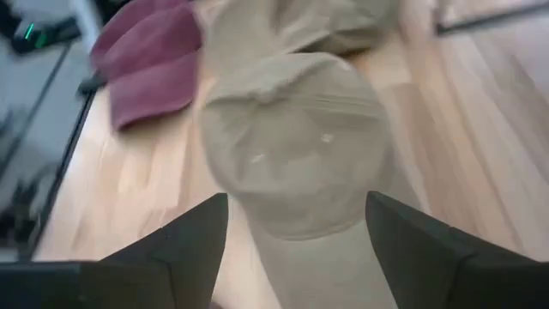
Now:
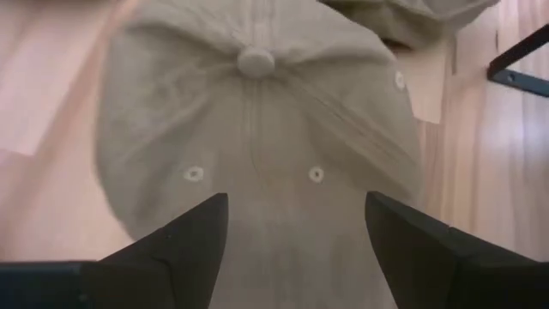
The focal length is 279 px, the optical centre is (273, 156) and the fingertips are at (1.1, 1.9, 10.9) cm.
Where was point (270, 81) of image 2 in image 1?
[280, 101]
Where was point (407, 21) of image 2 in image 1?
[355, 34]
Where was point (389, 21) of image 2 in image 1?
[342, 40]
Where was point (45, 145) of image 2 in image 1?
[182, 196]
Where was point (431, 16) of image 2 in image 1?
[362, 26]
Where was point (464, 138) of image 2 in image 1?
[436, 83]
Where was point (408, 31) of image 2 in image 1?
[359, 39]
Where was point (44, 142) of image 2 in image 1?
[180, 195]
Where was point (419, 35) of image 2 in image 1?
[368, 37]
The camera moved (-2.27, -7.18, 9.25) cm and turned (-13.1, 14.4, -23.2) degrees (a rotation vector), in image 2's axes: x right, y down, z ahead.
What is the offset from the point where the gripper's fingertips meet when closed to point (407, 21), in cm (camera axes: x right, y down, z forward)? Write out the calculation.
Match in image 1: (355, 34)
Lens distortion: small
Corrected for the turn = (355, 34) rotated by (13.1, -14.4, 23.2) degrees = (346, -6)
Disparity in x = 346 − 407 = -61 px
Pixels from centre = 346 − 273 = 73 px
Depth = (focal length × move right − pixels from centre × move ahead) ÷ disparity = (279 × (-2.27) − 73 × 9.25) ÷ (-61) = (-633.33 − 675.25) ÷ (-61) = -1308.58 ÷ (-61) = 21.5 cm
Right of the camera = (x − centre x) × depth ÷ focal length = (407 − 273) × 21.5 ÷ 279 = 10.3 cm
Down from the camera = (y − centre y) × depth ÷ focal length = (21 − 156) × 21.5 ÷ 279 = -10.4 cm
Offset = (right, down, depth) − fingertips = (10.3, -10.4, 21.5) − (1.1, 1.9, 10.9) = (9.2, -12.3, 10.6) cm
Between the fingers? no
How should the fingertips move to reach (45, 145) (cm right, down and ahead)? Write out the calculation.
Match in image 1: (182, 196)
Lens distortion: small
Corrected for the turn = (182, 196) rotated by (13.1, -14.4, 23.2) degrees = (100, 74)
Disparity in y = 74 − 145 = -71 px
Pixels from centre = 74 − 156 = -82 px
Depth = (focal length × move down − pixels from centre × move ahead) ÷ disparity = (279 × (-7.18) − (-82) × 9.25) ÷ (-71) = (-2003.22 − (-758.5)) ÷ (-71) = -1244.72 ÷ (-71) = 17.5 cm
Right of the camera = (x − centre x) × depth ÷ focal length = (45 − 273) × 17.5 ÷ 279 = -14.3 cm
Down from the camera = (y − centre y) × depth ÷ focal length = (145 − 156) × 17.5 ÷ 279 = -0.7 cm
Offset = (right, down, depth) − fingertips = (-14.3, -0.7, 17.5) − (1.1, 1.9, 10.9) = (-15.4, -2.6, 6.6) cm
Between the fingers? no
